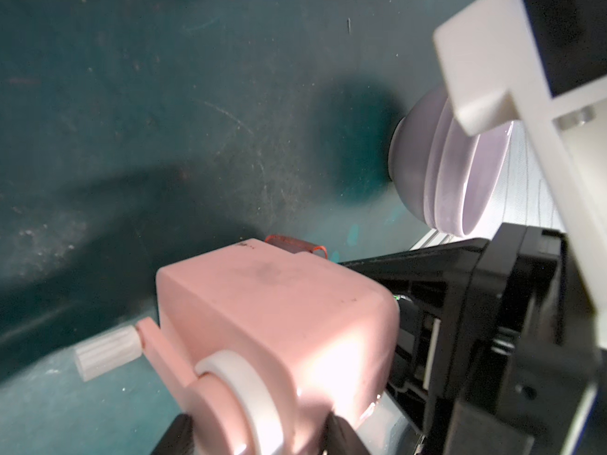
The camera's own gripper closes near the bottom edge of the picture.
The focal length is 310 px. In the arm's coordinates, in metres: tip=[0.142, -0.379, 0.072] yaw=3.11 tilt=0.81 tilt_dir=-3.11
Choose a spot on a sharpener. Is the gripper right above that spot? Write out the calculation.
Sharpener: pixel (271, 334)
Spot straight below the gripper: (259, 436)
Gap right in the image ≈ 0.005 m
Gap up in the image ≈ 0.032 m
Image right, in the arm's axes = (cos(yaw), sin(yaw)) = (cos(3.11), sin(3.11)) = (-1.000, 0.032)
Image up, in the arm's axes = (-sin(yaw), cos(yaw)) = (-0.032, -1.000)
Move = gap right × image right + gap up × image up = 0.005 × (-1.000, 0.032) + 0.032 × (-0.032, -1.000) = (-0.006, -0.032) m
Target = tip + move = (0.142, -0.379) + (-0.006, -0.032) = (0.136, -0.411) m
Distance to move = √((-0.006)² + (-0.032)²) = 0.033 m
Lined up (within 0.02 m)? 0.033 ≥ 0.02, so no
